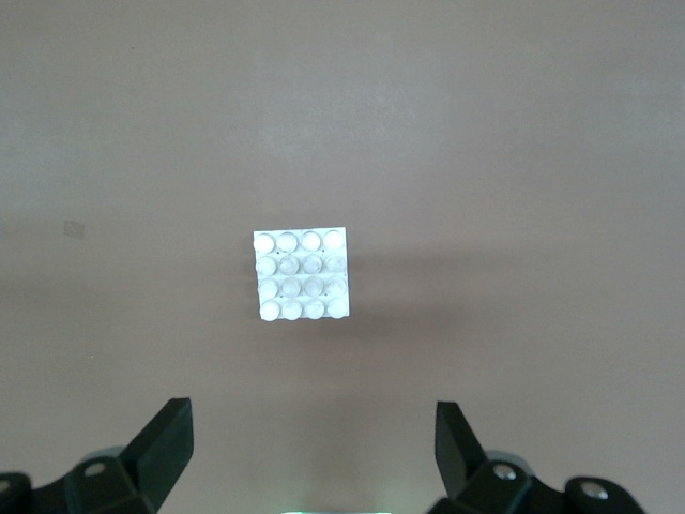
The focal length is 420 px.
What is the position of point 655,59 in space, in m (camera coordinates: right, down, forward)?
(0.395, -0.253, 0.522)

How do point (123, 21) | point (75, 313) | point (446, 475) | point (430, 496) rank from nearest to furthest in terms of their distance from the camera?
point (446, 475), point (123, 21), point (75, 313), point (430, 496)

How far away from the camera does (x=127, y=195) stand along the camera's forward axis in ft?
1.890

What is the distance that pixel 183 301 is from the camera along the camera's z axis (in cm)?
60.5

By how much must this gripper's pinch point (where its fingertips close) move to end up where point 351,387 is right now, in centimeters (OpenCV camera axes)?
(2.0, 13.3, 45.9)

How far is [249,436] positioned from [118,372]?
225 millimetres

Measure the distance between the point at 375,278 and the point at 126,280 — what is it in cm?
36.1

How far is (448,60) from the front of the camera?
0.529 metres

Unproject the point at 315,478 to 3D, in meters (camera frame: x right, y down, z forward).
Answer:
(-0.048, 0.349, 0.656)

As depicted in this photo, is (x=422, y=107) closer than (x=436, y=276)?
Yes

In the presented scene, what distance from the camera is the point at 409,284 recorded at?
0.589 metres

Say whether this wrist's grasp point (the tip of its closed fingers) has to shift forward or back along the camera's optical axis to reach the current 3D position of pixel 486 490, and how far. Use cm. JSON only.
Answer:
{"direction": "back", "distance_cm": 6.6}

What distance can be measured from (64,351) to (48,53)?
42.3cm

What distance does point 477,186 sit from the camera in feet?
1.837

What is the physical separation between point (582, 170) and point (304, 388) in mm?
498

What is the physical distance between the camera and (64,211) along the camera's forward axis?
0.583m

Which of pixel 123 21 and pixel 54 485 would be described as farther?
pixel 123 21

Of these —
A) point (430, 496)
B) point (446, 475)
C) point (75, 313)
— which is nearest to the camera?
point (446, 475)

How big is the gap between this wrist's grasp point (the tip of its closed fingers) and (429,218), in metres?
0.441

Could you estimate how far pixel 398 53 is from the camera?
529 millimetres

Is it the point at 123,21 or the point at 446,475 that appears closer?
the point at 446,475

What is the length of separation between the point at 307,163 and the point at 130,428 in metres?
0.499

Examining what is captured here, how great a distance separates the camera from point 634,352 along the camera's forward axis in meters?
0.599

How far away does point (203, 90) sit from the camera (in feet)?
1.790

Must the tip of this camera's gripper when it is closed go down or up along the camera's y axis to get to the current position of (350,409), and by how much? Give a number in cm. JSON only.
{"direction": "down", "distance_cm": 17.0}

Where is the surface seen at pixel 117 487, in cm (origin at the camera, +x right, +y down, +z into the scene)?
(-5.5, 5.5, 9.9)

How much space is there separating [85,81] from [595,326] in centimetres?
78.5
